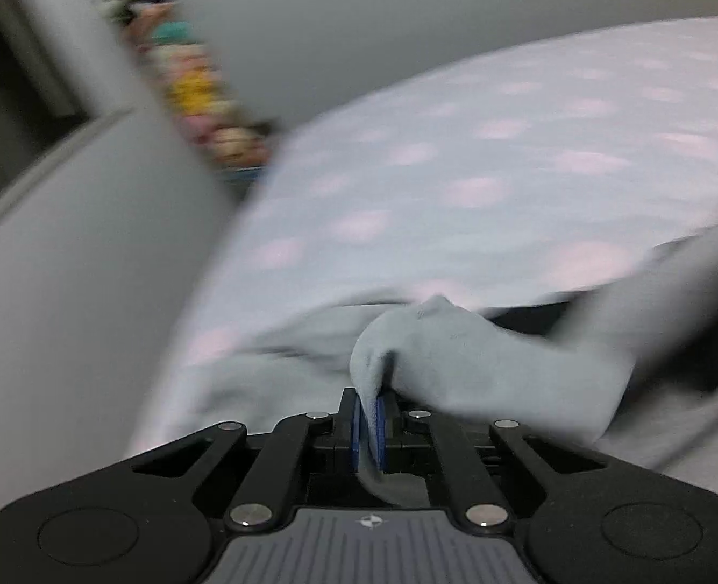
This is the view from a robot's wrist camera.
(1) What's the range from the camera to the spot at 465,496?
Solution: 67 mm
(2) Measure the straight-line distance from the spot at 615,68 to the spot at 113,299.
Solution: 1505 mm
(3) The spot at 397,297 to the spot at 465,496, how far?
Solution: 275 mm
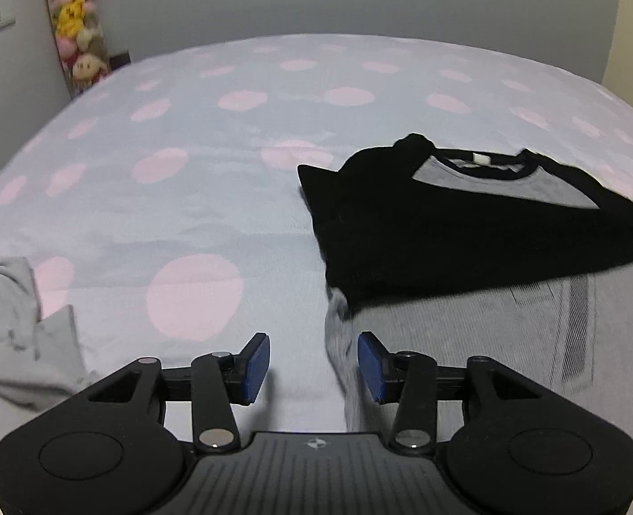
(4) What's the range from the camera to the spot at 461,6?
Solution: 1113 mm
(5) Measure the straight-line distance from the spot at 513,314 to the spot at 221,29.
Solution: 1681 mm
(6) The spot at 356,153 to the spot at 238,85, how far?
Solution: 295 mm
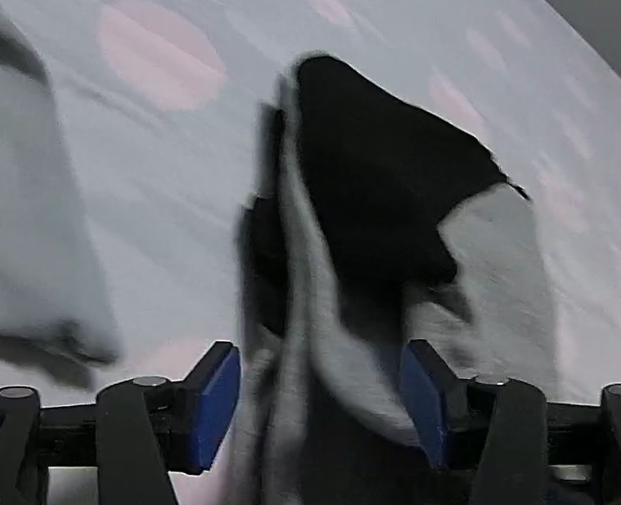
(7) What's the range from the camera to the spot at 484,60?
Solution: 563 mm
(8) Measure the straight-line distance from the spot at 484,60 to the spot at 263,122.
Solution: 349 mm
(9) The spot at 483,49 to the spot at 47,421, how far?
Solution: 587 mm
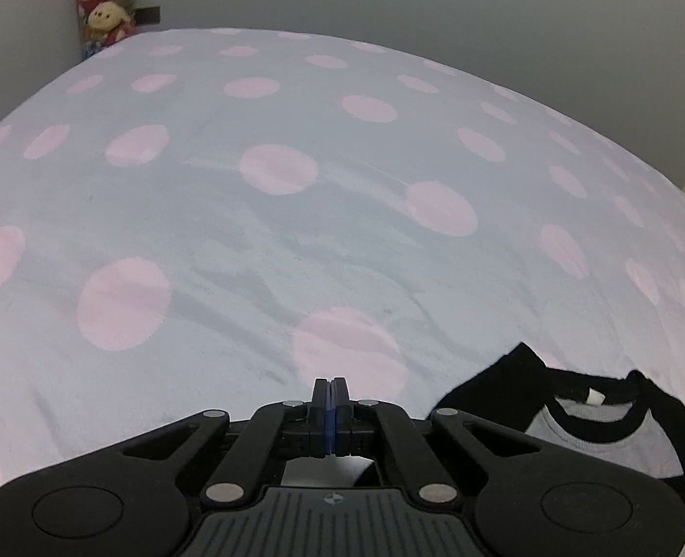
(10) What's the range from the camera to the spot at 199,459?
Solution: 72 mm
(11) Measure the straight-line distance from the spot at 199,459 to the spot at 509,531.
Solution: 67 mm
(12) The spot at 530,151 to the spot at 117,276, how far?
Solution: 426 mm
